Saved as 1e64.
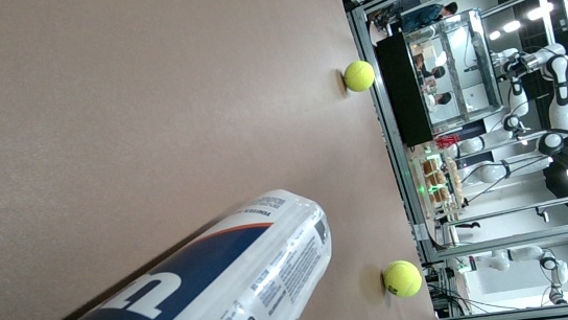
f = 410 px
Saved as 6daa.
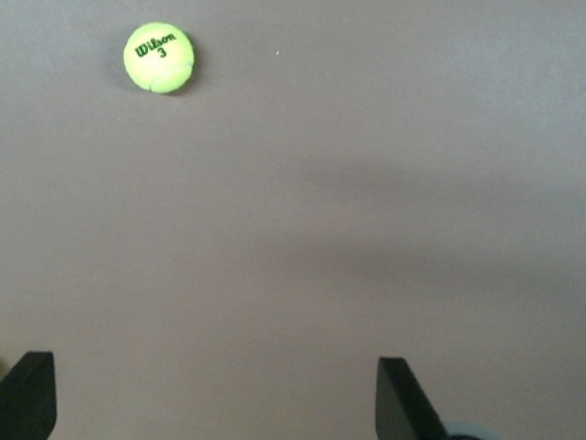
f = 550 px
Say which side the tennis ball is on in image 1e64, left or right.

right

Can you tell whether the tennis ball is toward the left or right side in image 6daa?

left

